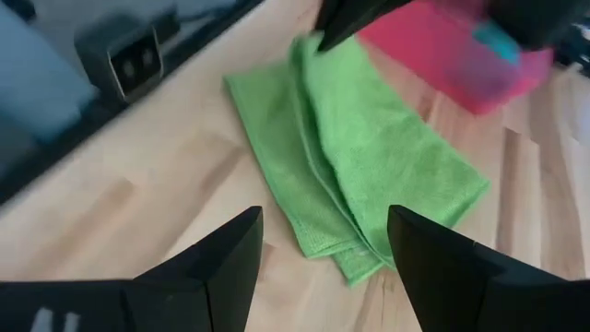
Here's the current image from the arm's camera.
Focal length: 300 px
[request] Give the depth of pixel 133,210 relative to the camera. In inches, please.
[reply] 7.4 in
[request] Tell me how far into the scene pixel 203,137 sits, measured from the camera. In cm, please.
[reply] 22.6 cm
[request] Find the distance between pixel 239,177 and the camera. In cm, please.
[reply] 21.8 cm
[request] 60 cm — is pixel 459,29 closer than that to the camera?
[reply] yep
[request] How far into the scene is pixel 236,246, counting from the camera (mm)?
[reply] 74 mm
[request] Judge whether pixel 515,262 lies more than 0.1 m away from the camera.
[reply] nope
